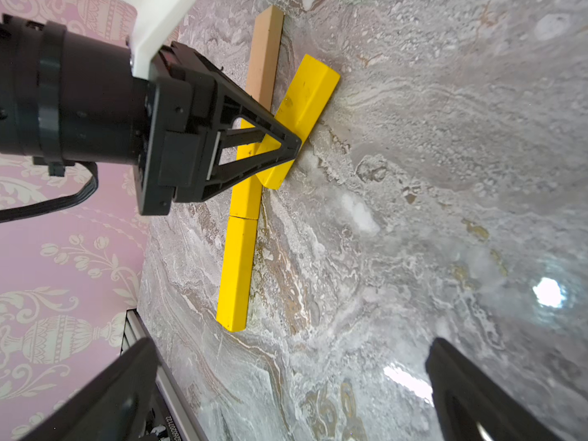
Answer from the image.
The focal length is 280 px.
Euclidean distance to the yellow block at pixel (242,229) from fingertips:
15.8 cm
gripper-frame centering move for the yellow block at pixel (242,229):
4.2 cm to the left / 4.7 cm down
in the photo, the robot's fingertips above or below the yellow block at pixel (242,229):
below
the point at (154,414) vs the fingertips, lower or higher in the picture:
lower
